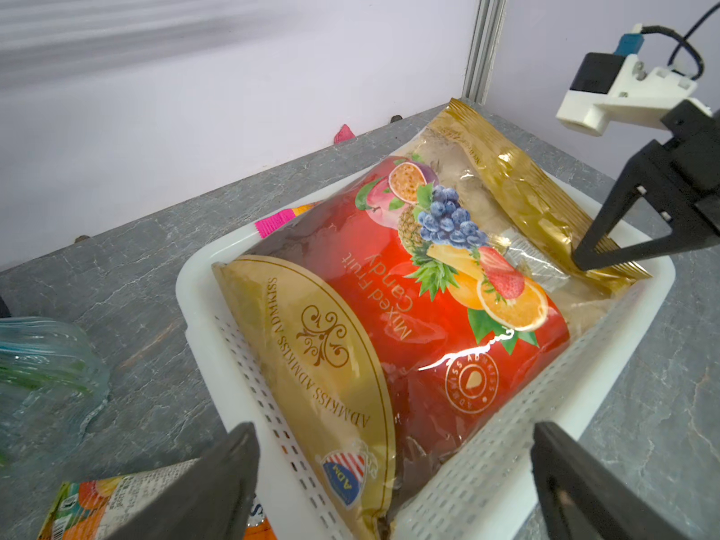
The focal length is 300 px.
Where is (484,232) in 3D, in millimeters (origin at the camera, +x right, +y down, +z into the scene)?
(95, -27, 220)

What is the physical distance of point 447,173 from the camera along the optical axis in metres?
0.247

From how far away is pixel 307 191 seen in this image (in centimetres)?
46.5

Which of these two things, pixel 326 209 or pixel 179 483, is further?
pixel 326 209

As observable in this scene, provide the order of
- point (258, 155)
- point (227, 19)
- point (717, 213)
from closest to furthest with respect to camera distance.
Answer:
point (717, 213) → point (227, 19) → point (258, 155)

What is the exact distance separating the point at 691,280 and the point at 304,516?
0.514 meters

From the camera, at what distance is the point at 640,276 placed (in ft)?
0.716

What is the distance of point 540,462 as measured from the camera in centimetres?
8.4

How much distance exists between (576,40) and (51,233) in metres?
0.798

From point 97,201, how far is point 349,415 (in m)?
0.427

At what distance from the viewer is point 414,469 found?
0.162m

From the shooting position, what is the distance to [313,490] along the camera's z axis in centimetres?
16.7

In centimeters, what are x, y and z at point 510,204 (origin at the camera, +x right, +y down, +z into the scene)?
(12.2, -5.0, 23.1)

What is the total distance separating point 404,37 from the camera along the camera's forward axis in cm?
51.4

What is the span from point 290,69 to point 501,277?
0.420 meters

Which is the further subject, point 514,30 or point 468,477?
point 514,30

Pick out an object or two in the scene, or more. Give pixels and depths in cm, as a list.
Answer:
- basket (474, 481): 17.8 cm

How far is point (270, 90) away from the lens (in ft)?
1.473
